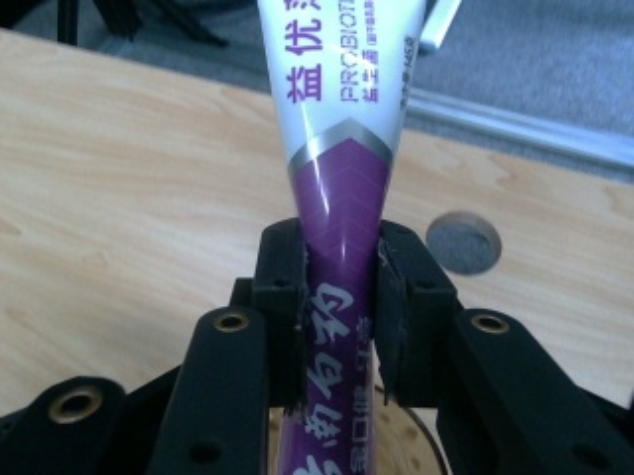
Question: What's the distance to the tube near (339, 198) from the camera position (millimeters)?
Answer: Looks like 94 mm.

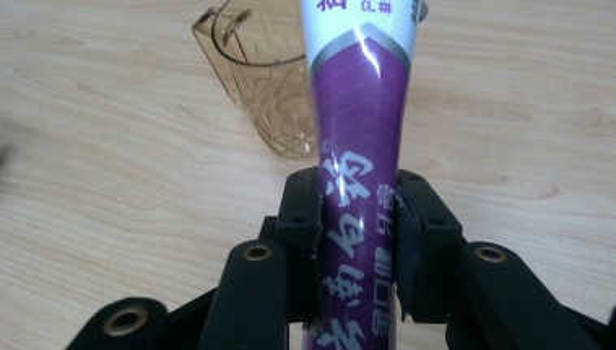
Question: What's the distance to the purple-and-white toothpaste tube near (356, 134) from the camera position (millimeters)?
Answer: Looks like 77 mm.

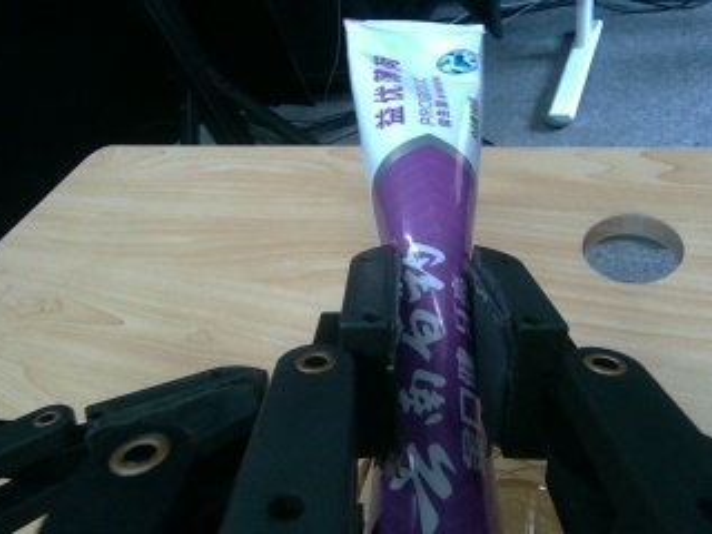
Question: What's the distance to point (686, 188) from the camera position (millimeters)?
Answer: Looks like 268 mm.

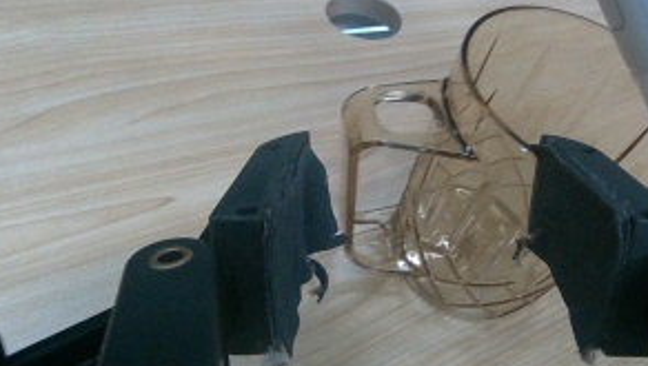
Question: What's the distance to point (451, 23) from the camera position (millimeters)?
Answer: Looks like 318 mm.

